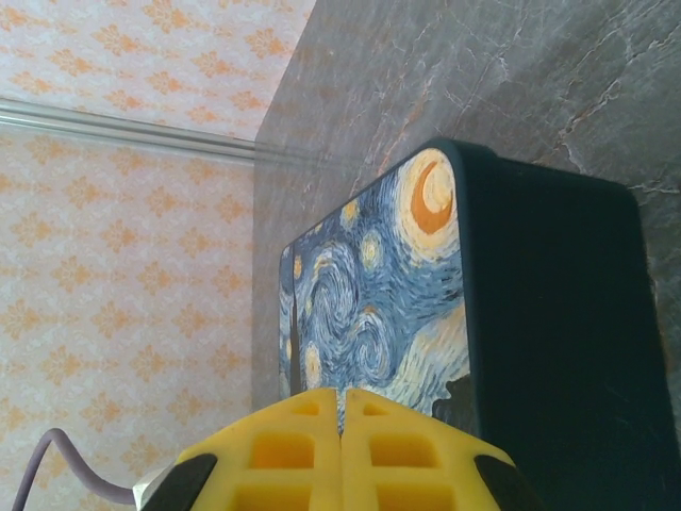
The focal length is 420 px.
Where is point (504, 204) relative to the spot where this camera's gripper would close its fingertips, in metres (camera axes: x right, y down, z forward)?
(0.037, -0.046, 0.002)

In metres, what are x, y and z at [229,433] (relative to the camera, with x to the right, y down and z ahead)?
(-0.020, 0.031, 0.070)

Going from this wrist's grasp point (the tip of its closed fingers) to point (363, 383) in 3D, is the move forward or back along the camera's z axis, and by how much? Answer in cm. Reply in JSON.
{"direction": "forward", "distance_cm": 3.8}

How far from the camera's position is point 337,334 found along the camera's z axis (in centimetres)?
15.2

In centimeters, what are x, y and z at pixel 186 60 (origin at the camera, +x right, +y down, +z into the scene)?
(-22.6, -27.4, 59.0)

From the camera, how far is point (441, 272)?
0.316 ft

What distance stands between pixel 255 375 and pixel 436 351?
0.583 metres

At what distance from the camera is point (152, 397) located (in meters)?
0.678

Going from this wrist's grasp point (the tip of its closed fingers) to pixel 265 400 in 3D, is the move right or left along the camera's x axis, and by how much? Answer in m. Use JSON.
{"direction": "left", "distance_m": 0.111}

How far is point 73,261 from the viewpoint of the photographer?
67.7 cm

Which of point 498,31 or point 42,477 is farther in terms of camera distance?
point 42,477

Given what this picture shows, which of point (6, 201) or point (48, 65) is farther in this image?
point (6, 201)

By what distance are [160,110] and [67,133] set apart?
0.533 feet

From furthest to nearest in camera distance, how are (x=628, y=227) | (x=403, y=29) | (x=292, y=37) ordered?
1. (x=292, y=37)
2. (x=403, y=29)
3. (x=628, y=227)

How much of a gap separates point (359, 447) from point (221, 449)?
0.86 inches

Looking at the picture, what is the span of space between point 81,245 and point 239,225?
0.265 meters

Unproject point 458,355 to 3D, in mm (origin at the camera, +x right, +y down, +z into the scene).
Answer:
(24, 22, 89)

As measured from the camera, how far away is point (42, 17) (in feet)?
1.677

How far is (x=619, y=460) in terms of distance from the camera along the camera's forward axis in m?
0.093

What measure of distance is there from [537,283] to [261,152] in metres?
0.668

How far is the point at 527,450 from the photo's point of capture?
8.3 cm

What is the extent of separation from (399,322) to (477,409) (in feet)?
0.114

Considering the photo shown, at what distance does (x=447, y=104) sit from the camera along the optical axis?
237 millimetres

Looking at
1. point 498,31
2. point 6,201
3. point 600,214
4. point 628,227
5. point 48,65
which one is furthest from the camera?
point 6,201

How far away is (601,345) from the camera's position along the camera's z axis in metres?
0.098

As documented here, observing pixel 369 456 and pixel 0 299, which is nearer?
pixel 369 456

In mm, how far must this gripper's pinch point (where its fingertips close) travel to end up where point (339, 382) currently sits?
56
